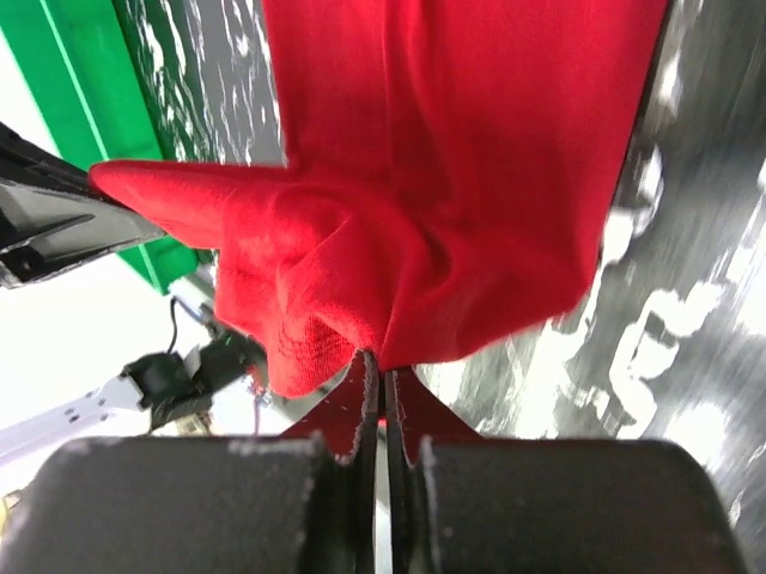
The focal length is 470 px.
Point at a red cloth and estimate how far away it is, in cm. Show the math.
Position in the image: (429, 224)
Edges: (117, 198), (609, 198)
Apparent size = 609 − 117 = 492 px
Real size ≈ 23.8 cm
Distance = focal length × real size / apparent size = 470 × 23.8 / 492 = 22.7 cm
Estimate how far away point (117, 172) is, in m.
0.239
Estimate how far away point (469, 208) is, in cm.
22.6
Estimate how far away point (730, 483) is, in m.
0.217
